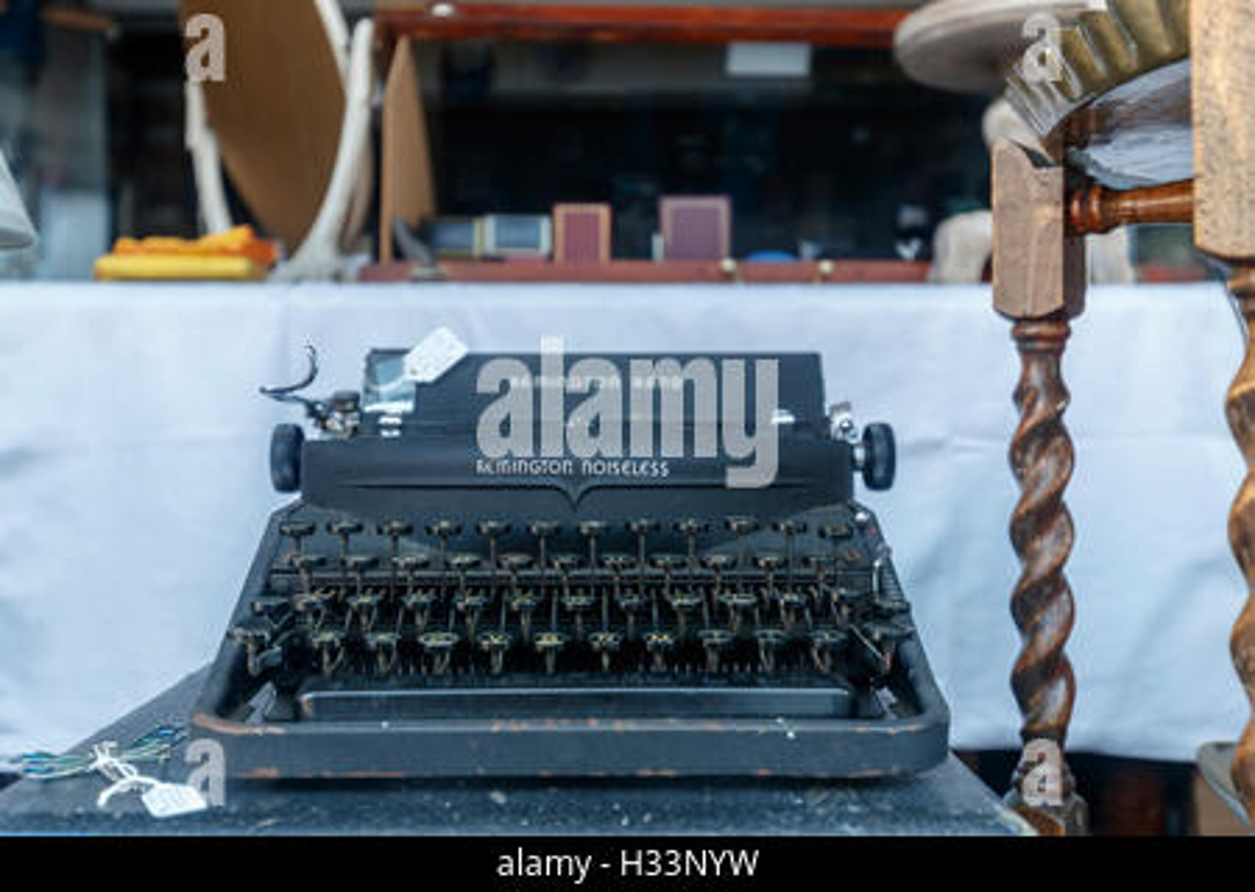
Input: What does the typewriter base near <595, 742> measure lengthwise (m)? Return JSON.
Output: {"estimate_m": 0.285}
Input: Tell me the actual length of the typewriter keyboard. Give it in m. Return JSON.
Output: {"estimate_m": 0.287}
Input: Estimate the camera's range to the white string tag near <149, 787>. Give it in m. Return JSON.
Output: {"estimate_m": 0.679}
